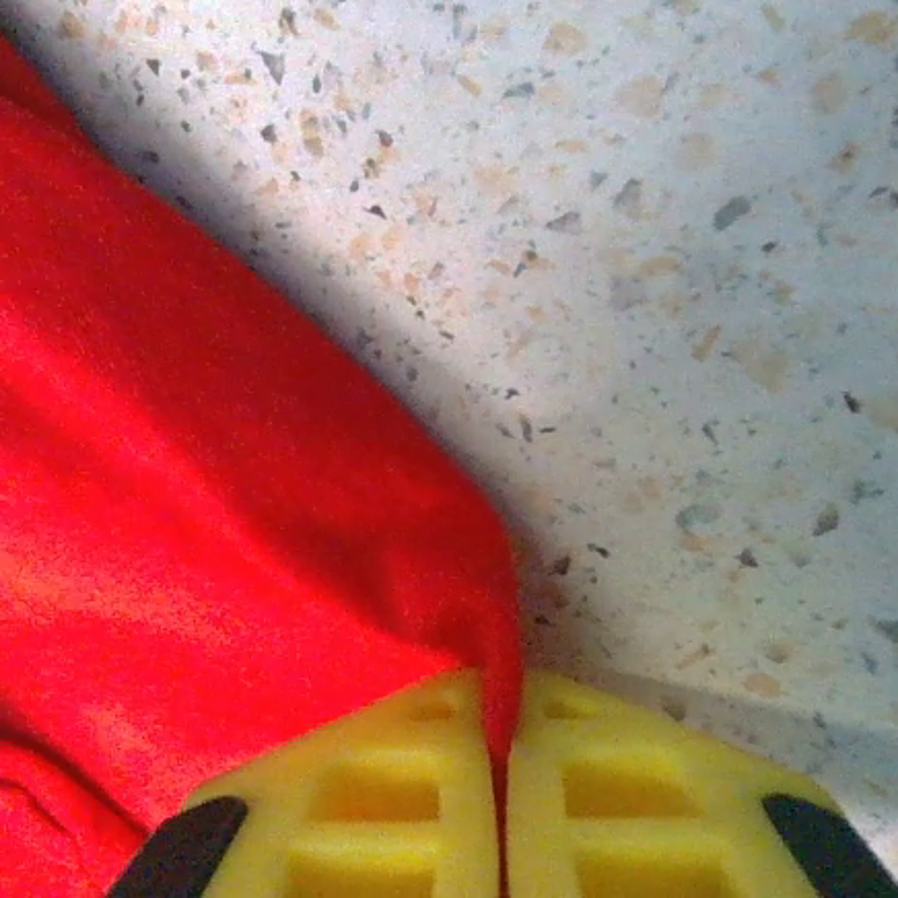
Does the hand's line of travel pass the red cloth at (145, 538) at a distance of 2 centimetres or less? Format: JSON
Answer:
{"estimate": false}
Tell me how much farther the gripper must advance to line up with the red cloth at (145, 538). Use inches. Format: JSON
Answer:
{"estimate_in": 0.8}
